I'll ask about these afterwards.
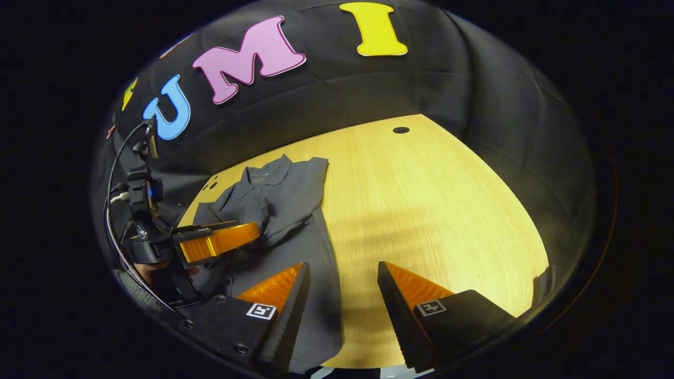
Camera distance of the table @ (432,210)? 24.3 cm.
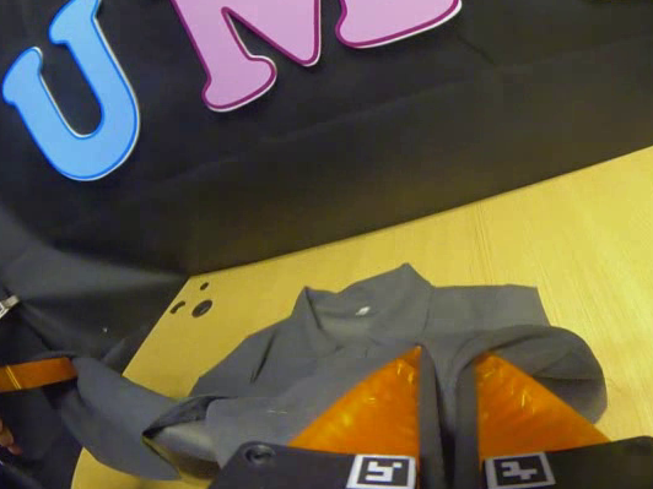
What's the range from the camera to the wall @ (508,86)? 41.0 cm.
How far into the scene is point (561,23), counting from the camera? 32.6 cm.
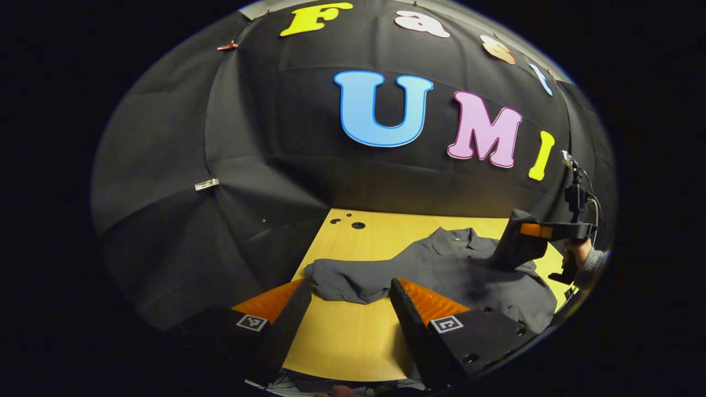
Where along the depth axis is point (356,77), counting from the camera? 43.4 cm.
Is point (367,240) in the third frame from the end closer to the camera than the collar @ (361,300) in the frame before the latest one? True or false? True.
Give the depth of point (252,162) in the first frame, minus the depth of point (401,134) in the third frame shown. 11.2 cm.
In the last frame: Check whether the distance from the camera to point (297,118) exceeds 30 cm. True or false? True.
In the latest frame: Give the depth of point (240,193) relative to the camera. 56.6 cm.
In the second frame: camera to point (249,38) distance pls 41.3 cm.
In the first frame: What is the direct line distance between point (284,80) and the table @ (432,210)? 55.5 cm.
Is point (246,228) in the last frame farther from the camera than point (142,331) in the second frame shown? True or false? False.
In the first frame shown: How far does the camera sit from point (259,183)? 50.1 cm.
